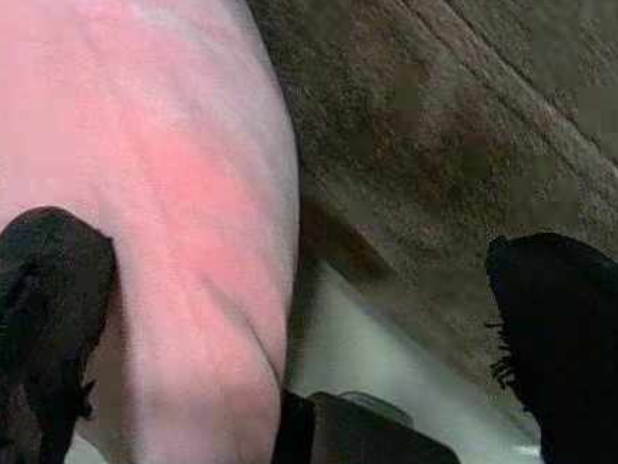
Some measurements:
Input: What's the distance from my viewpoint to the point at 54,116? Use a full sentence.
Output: The distance from the camera to the point at 54,116 is 10.5 cm.
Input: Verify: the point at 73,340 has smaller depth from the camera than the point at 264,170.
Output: yep
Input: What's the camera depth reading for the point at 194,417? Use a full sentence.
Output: The distance from the camera to the point at 194,417 comes out to 10.4 cm.
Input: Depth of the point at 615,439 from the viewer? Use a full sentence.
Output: The picture puts the point at 615,439 at a depth of 7.6 cm.
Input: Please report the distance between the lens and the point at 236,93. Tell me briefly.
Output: The point at 236,93 is at a depth of 12.7 cm.
